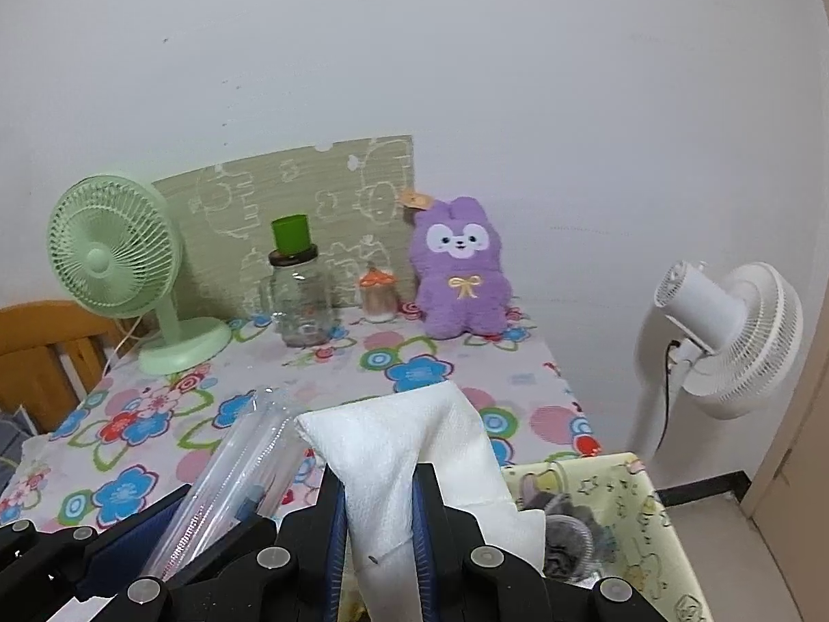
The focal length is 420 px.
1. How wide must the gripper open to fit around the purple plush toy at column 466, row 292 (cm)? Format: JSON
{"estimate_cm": 12.2}
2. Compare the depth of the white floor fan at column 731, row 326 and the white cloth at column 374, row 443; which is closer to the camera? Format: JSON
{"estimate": "white cloth"}
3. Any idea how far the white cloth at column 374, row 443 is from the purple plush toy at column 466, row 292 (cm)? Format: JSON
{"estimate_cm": 48.9}
